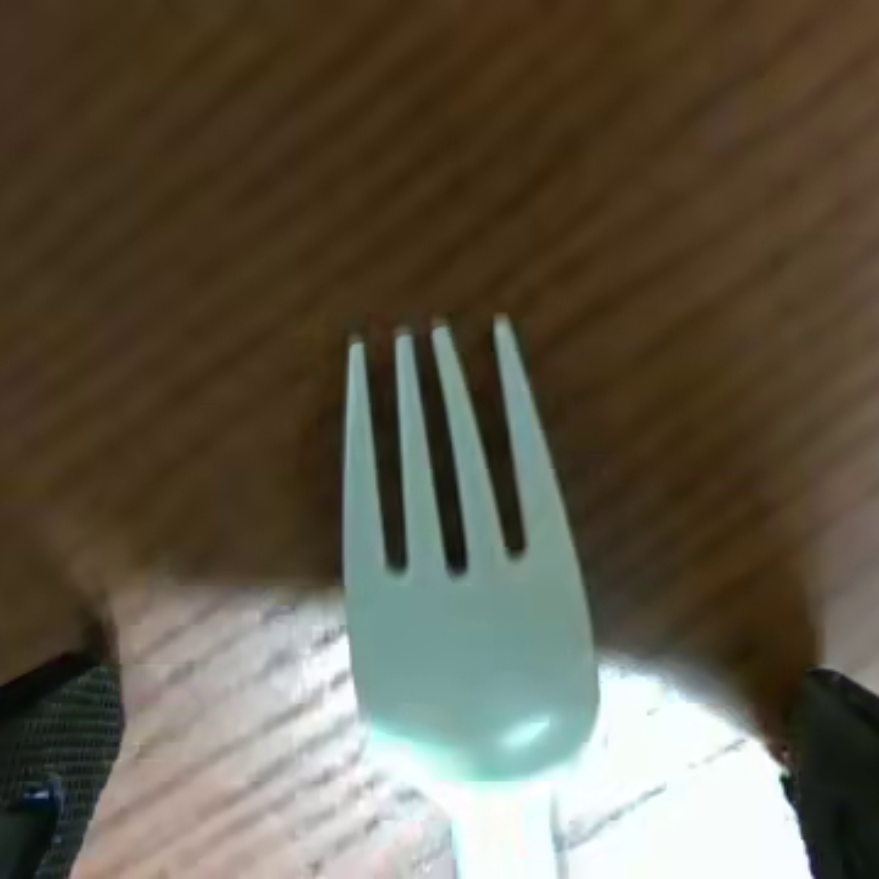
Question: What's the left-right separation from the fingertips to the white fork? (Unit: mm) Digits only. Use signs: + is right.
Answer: 3

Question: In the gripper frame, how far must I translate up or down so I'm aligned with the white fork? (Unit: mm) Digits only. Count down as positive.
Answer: -17

